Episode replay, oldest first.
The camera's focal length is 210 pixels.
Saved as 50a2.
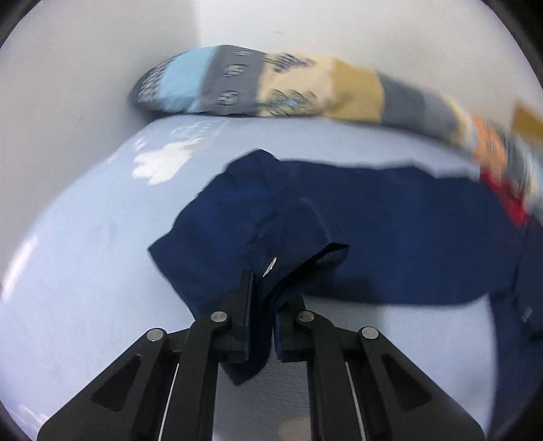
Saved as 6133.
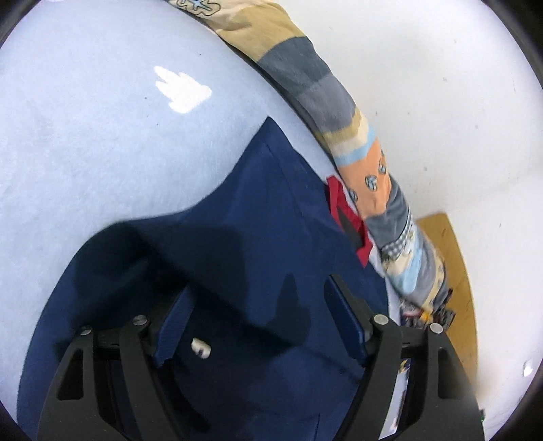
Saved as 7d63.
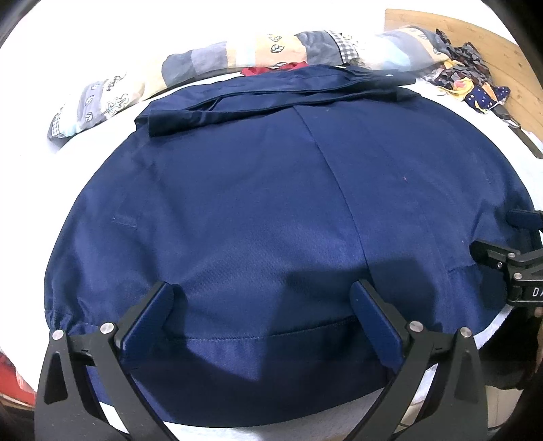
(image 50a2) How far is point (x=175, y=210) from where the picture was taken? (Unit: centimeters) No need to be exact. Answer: Point (x=175, y=210) appears at a camera distance of 21cm.
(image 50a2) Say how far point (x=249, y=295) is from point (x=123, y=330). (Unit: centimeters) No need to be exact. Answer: The distance separating point (x=249, y=295) and point (x=123, y=330) is roughly 11cm.
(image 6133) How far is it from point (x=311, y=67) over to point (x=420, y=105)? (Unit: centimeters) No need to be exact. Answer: The distance from point (x=311, y=67) to point (x=420, y=105) is 70cm.
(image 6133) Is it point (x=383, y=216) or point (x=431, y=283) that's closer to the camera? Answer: Depth-wise, of point (x=383, y=216) and point (x=431, y=283), the nearer is point (x=383, y=216).
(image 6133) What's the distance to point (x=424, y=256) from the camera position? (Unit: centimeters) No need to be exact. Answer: Point (x=424, y=256) appears at a camera distance of 66cm.
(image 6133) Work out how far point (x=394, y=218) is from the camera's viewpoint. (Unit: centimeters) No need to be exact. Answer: The z-distance from the camera to point (x=394, y=218) is 51cm.
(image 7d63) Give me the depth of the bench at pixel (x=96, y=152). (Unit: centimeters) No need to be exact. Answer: The bench at pixel (x=96, y=152) lies at roughly 30cm from the camera.
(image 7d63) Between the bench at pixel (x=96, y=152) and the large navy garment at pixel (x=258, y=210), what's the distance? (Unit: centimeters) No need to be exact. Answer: Measured in 3D, the distance from the bench at pixel (x=96, y=152) to the large navy garment at pixel (x=258, y=210) is 38cm.
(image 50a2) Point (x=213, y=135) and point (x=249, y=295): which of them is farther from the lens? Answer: Of the two, point (x=213, y=135) and point (x=249, y=295), the farther is point (x=213, y=135).
